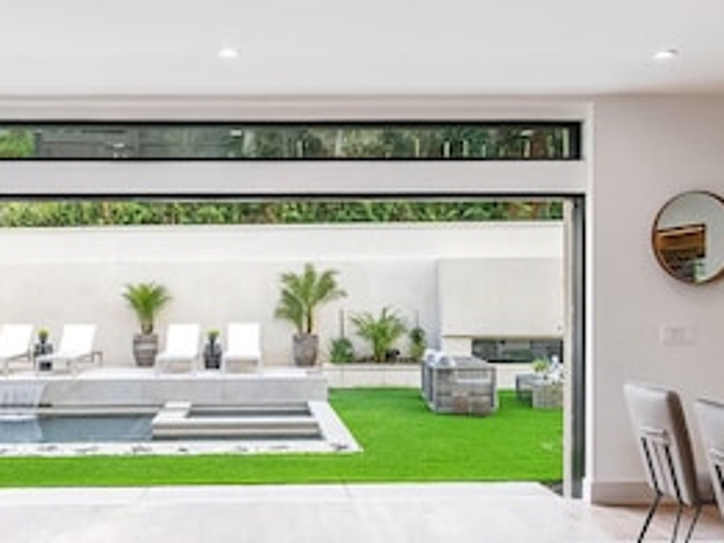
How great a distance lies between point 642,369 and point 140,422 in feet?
18.0

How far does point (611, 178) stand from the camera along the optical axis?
5680 millimetres

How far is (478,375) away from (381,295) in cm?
393

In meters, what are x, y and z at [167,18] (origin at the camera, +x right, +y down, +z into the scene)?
(-0.86, -1.10, 3.85)

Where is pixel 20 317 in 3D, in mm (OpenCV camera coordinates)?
(-5166, 689, 12852)

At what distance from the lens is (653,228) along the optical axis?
571 centimetres

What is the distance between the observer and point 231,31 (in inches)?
162

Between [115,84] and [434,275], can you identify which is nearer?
[115,84]

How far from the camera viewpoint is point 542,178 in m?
5.68

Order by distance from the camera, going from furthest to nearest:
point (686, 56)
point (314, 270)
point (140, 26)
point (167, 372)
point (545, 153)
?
point (314, 270), point (167, 372), point (545, 153), point (686, 56), point (140, 26)

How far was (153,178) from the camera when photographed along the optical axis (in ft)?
17.6

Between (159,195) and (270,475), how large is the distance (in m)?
2.21

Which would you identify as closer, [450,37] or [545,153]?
[450,37]

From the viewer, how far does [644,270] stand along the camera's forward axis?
5.71 meters

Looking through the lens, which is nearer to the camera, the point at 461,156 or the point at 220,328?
the point at 461,156

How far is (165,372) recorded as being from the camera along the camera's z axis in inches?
450

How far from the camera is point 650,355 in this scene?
18.7 feet

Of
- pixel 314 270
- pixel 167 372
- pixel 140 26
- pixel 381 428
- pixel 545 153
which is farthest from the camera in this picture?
pixel 314 270

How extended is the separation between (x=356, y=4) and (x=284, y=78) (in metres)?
1.28

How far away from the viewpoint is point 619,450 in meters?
5.68

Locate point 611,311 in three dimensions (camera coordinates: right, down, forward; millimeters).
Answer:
(1482, 254, 5660)

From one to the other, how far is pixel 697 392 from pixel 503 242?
838 cm

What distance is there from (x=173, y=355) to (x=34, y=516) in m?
6.92
